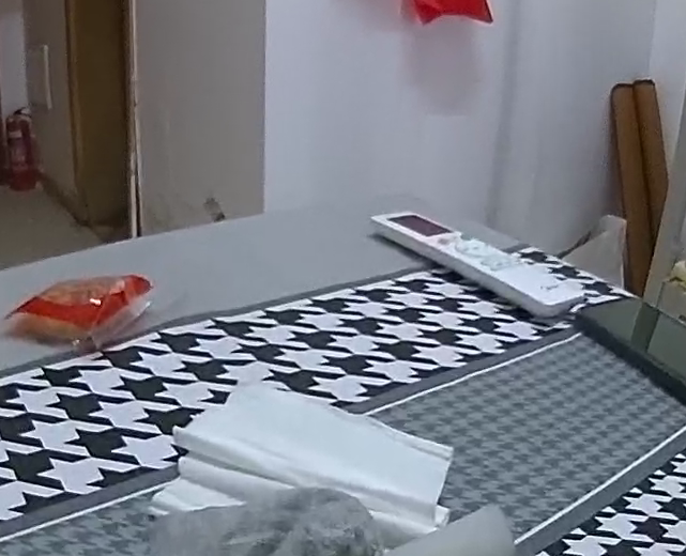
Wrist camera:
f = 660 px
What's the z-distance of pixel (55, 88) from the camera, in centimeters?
280.4 centimeters
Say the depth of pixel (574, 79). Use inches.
77.5 inches
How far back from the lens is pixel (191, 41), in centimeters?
161.9 centimeters
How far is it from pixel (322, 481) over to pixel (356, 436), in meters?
0.049 meters
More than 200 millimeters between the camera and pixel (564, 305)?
yes
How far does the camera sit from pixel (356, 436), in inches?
11.7 inches
